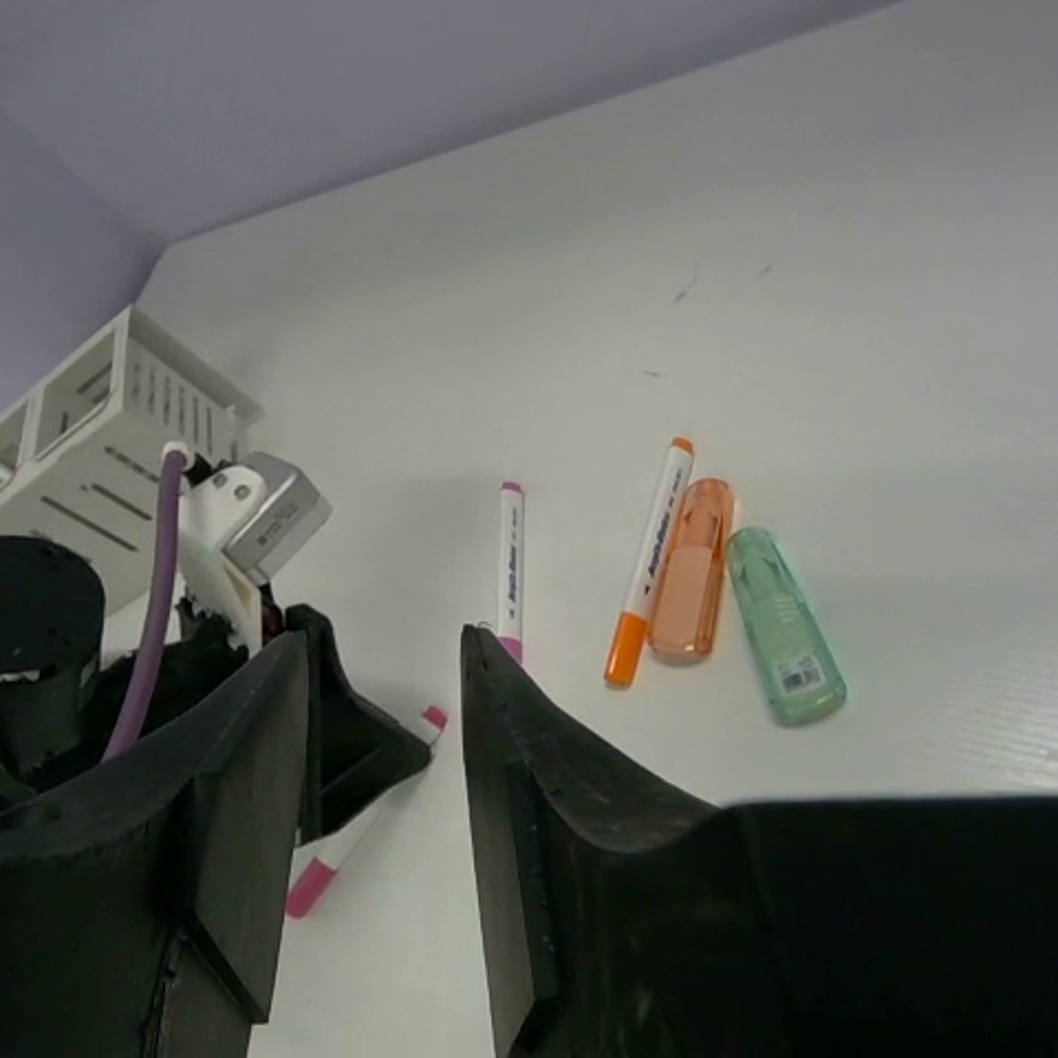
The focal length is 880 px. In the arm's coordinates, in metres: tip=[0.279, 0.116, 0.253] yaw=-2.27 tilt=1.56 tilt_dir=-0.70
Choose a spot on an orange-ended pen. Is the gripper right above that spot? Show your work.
Orange-ended pen: pixel (649, 556)
Where the gripper would land: (789, 938)
Error right in the picture: about -0.014 m
Error up in the picture: about 0.161 m
Picture right, in the arm's axes = (cos(yaw), sin(yaw)) = (cos(-2.27), sin(-2.27)) = (-0.644, -0.765)
Picture up, in the arm's axes = (-sin(yaw), cos(yaw)) = (0.765, -0.644)
Move = error right * picture right + error up * picture up = -0.014 * (-0.644, -0.765) + 0.161 * (0.765, -0.644) = (0.132, -0.093) m
Target = tip + move = (0.279, 0.116) + (0.132, -0.093) = (0.411, 0.023) m
Length of the move = sqrt(0.132^2 + (-0.093)^2) = 0.161 m
Lined up (within 0.02 m)? 0.161 >= 0.02, so no
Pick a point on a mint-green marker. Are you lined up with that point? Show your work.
Mint-green marker: pixel (785, 624)
Where the gripper would land: (789, 938)
Error right in the picture: about 0.034 m
Error up in the picture: about 0.103 m
Picture right, in the arm's axes = (cos(yaw), sin(yaw)) = (cos(-2.27), sin(-2.27)) = (-0.644, -0.765)
Picture up, in the arm's axes = (-sin(yaw), cos(yaw)) = (0.765, -0.644)
Move = error right * picture right + error up * picture up = 0.034 * (-0.644, -0.765) + 0.103 * (0.765, -0.644) = (0.057, -0.092) m
Target = tip + move = (0.279, 0.116) + (0.057, -0.092) = (0.336, 0.024) m
Length of the move = sqrt(0.057^2 + (-0.092)^2) = 0.108 m
Lined up (within 0.02 m)? 0.108 >= 0.02, so no
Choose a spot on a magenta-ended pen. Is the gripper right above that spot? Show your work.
Magenta-ended pen: pixel (510, 556)
Where the gripper would land: (789, 938)
Error right in the picture: about -0.085 m
Error up in the picture: about 0.196 m
Picture right, in the arm's axes = (cos(yaw), sin(yaw)) = (cos(-2.27), sin(-2.27)) = (-0.644, -0.765)
Picture up, in the arm's axes = (-sin(yaw), cos(yaw)) = (0.765, -0.644)
Move = error right * picture right + error up * picture up = -0.085 * (-0.644, -0.765) + 0.196 * (0.765, -0.644) = (0.205, -0.061) m
Target = tip + move = (0.279, 0.116) + (0.205, -0.061) = (0.484, 0.055) m
Length of the move = sqrt(0.205^2 + (-0.061)^2) = 0.214 m
Lined up (within 0.02 m)? 0.214 >= 0.02, so no
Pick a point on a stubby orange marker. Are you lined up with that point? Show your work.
Stubby orange marker: pixel (699, 574)
Where the gripper would land: (789, 938)
Error right in the picture: about 0.007 m, ignoring height (the point only appears left of the landing spot because of the viewpoint)
Error up in the picture: about 0.138 m
Picture right, in the arm's axes = (cos(yaw), sin(yaw)) = (cos(-2.27), sin(-2.27)) = (-0.644, -0.765)
Picture up, in the arm's axes = (-sin(yaw), cos(yaw)) = (0.765, -0.644)
Move = error right * picture right + error up * picture up = 0.007 * (-0.644, -0.765) + 0.138 * (0.765, -0.644) = (0.101, -0.094) m
Target = tip + move = (0.279, 0.116) + (0.101, -0.094) = (0.380, 0.022) m
Length of the move = sqrt(0.101^2 + (-0.094)^2) = 0.138 m
Lined up (within 0.02 m)? 0.138 >= 0.02, so no
